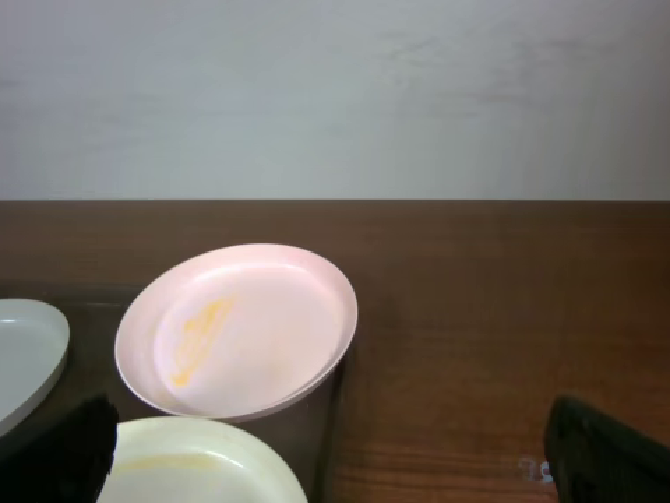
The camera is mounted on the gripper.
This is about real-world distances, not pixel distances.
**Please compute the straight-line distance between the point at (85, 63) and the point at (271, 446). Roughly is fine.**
It's about 55 centimetres.

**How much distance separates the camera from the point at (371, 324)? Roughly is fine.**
The depth is 39 centimetres.

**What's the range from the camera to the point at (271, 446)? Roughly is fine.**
29 centimetres, roughly.

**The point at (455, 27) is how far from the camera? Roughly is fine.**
Approximately 52 centimetres.

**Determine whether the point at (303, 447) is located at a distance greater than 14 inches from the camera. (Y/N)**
N.

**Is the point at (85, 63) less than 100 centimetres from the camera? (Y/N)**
Y.

